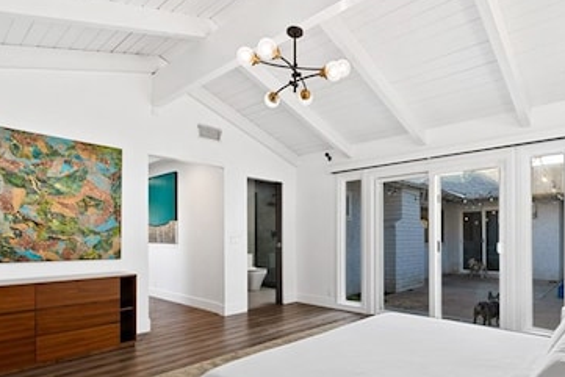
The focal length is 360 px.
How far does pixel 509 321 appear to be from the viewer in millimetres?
3582

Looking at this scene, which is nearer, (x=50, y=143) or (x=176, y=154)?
(x=50, y=143)

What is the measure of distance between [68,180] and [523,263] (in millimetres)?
4978

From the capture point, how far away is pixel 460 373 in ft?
4.92

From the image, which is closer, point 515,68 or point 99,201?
point 515,68

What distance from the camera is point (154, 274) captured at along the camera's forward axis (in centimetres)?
702

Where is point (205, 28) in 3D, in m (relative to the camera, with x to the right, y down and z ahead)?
(-0.67, -1.48, 3.89)

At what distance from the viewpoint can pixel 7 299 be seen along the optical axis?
3.36 metres

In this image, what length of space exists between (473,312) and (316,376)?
3.60m

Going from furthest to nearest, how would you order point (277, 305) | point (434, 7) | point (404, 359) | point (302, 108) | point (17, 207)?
point (277, 305) > point (302, 108) > point (17, 207) > point (434, 7) > point (404, 359)

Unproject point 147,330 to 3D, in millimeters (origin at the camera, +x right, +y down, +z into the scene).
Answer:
(-1564, 1746, 4427)

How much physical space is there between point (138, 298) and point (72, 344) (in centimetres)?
88

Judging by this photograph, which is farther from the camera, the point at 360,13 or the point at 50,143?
the point at 50,143

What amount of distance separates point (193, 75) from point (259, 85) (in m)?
0.95

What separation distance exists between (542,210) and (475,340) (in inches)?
98.8

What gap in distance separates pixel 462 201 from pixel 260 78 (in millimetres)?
3004

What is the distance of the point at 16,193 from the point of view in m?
3.91

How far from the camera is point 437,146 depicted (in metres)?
4.47

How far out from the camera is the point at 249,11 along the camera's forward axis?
11.4 ft

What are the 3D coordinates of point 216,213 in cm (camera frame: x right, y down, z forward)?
(-92, 43, 564)

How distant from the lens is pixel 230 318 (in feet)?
16.6

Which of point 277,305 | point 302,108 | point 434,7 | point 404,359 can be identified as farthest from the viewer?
point 277,305

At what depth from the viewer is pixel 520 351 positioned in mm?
1732
